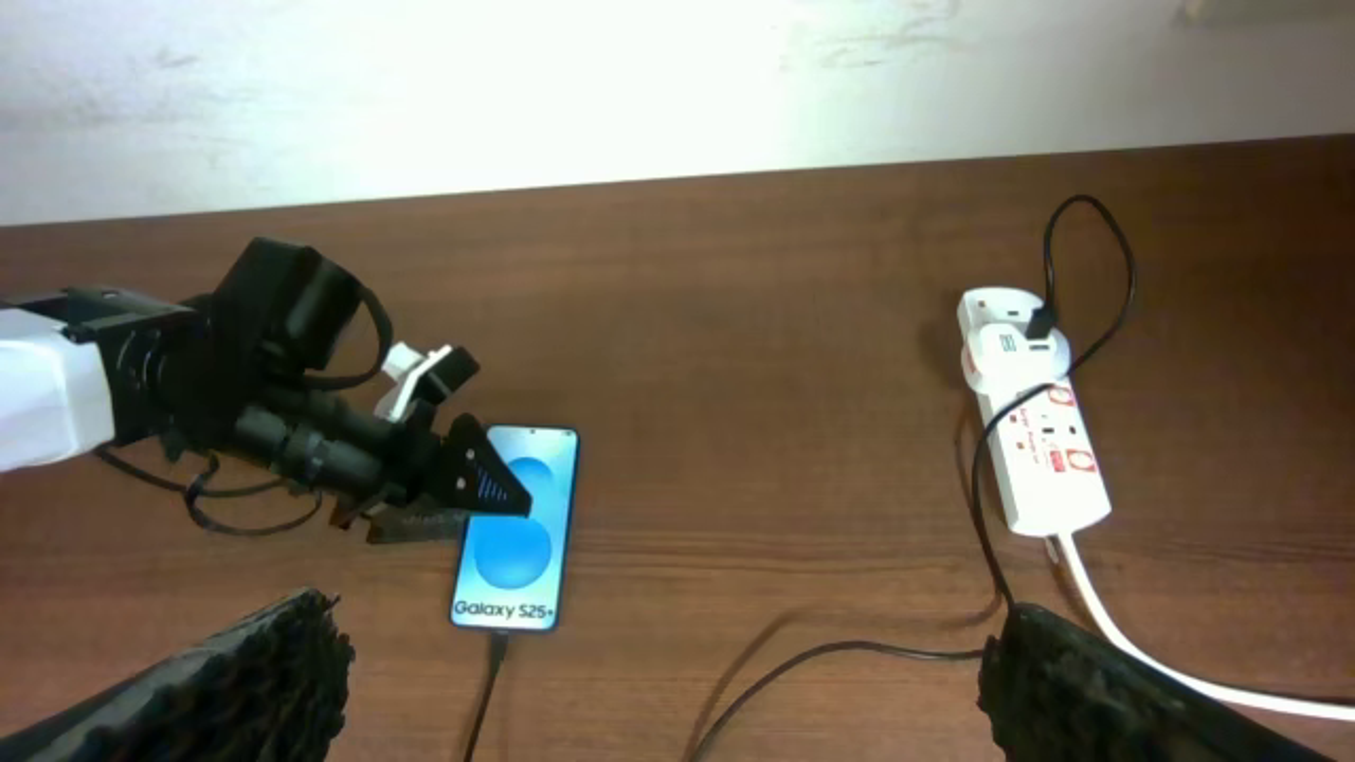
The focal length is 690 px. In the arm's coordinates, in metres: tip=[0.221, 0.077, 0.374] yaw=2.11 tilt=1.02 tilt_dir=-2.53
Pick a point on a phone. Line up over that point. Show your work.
Phone: at (511, 574)
Where the gripper would land: below the picture
Gap right in the picture: about -0.156 m
Gap up in the picture: about 0.128 m
Picture right, in the arm's axes = (cos(yaw), sin(yaw)) = (cos(2.11), sin(2.11)) = (-0.513, 0.858)
Picture up, in the arm's axes = (-sin(yaw), cos(yaw)) = (-0.858, -0.513)
Move = gap right * picture right + gap up * picture up = -0.156 * (-0.513, 0.858) + 0.128 * (-0.858, -0.513) = (-0.030, -0.200) m
Goal = tip + move = (0.221, 0.077) + (-0.030, -0.200) = (0.191, -0.123) m
Length of the move = sqrt((-0.030)^2 + (-0.200)^2) = 0.202 m
Lined up before the move (within 0.02 m)? 0.202 >= 0.02, so no
